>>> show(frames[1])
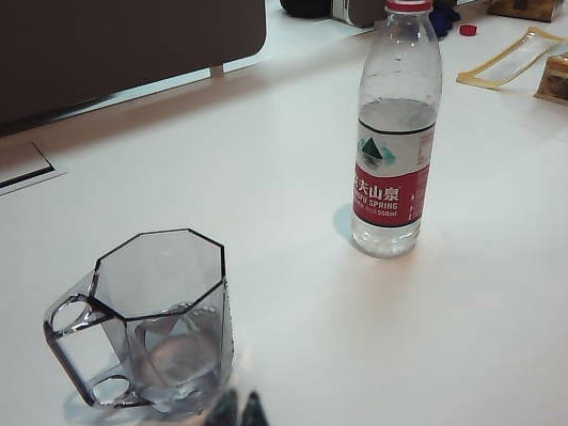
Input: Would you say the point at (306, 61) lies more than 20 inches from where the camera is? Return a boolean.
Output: true
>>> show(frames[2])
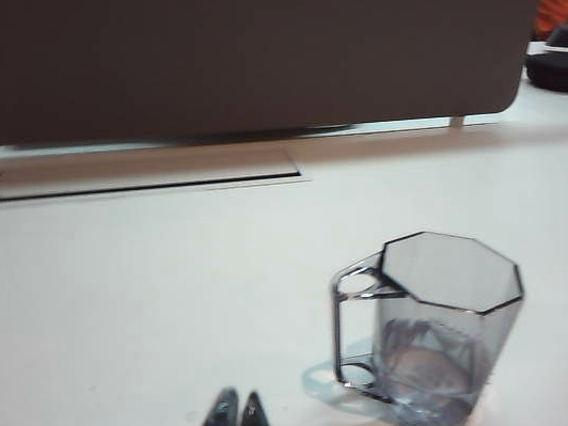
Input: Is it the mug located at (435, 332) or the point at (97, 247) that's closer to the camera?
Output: mug located at (435, 332)
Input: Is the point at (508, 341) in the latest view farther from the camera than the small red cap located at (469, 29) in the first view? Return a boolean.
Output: false
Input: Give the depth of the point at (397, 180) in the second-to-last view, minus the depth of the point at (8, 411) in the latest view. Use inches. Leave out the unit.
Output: 3.4
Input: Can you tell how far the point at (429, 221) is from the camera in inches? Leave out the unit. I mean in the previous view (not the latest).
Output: 19.2
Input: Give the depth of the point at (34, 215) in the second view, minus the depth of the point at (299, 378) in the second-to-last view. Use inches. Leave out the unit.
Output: 7.6
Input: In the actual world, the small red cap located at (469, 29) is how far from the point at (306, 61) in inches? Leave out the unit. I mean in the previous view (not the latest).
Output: 14.3
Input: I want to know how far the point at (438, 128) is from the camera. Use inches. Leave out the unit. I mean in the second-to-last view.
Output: 25.6
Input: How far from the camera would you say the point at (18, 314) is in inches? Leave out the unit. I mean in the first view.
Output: 15.9
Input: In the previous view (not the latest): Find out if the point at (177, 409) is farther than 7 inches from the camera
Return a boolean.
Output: true
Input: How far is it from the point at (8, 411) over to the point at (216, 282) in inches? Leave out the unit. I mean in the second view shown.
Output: 7.1
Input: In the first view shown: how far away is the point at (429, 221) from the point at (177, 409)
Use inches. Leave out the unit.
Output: 11.8
